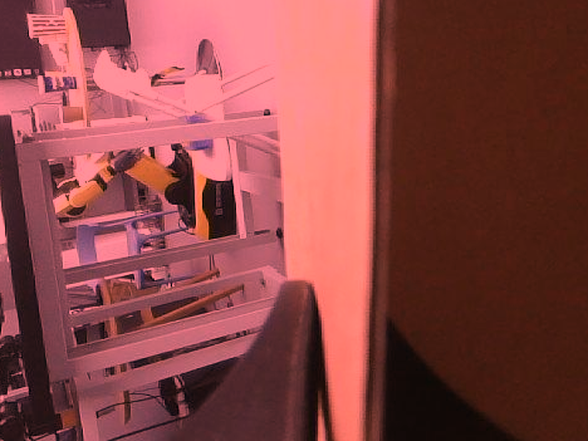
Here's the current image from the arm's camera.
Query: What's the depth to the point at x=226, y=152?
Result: The range from the camera to the point at x=226, y=152 is 296 cm.
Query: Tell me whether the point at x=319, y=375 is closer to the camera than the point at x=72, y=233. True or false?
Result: true
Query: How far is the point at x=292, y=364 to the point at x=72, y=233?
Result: The point at x=292, y=364 and the point at x=72, y=233 are 415 cm apart.
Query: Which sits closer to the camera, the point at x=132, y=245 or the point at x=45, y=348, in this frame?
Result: Looking at the point at x=132, y=245 and the point at x=45, y=348, what sits nearer the lens is the point at x=45, y=348.
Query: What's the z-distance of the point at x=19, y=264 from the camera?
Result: The range from the camera to the point at x=19, y=264 is 161 cm.
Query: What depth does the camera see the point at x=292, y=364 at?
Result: The depth of the point at x=292, y=364 is 9 cm.
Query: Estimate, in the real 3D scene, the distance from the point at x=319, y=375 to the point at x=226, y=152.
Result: From the point at x=319, y=375 to the point at x=226, y=152 it is 290 cm.
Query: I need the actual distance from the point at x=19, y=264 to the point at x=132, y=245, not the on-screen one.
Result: The distance from the point at x=19, y=264 to the point at x=132, y=245 is 232 cm.
